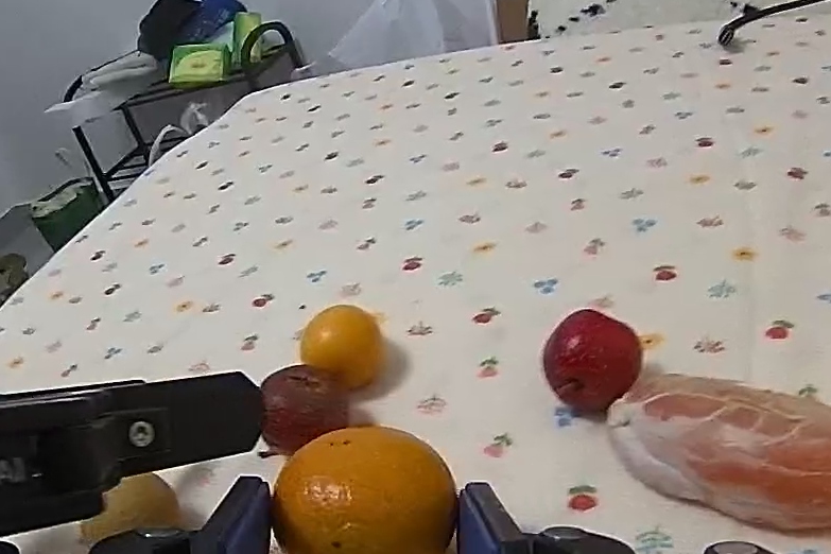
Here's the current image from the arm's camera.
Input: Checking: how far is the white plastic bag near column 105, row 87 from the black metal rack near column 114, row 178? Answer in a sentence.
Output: The direct distance between the white plastic bag near column 105, row 87 and the black metal rack near column 114, row 178 works out to 34.5 centimeters.
